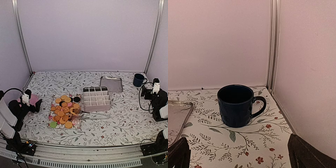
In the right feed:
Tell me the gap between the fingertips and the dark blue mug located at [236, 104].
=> The dark blue mug located at [236, 104] is 6.2 in away.
